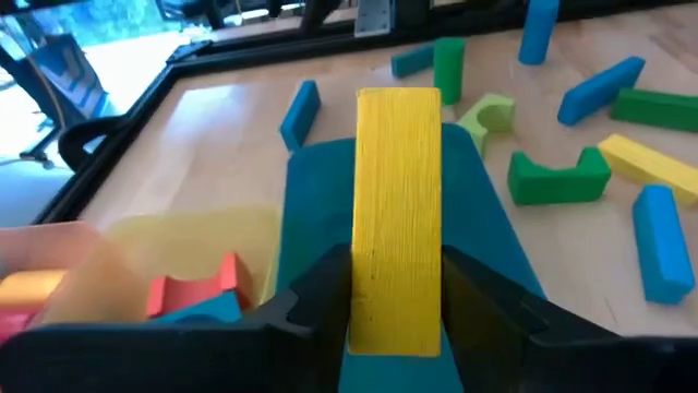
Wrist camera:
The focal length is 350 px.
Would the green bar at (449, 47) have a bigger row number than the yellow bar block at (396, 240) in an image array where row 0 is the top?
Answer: no
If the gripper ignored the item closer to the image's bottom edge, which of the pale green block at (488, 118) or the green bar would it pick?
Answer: the green bar
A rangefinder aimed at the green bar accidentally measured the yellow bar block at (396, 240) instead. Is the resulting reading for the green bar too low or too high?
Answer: too low
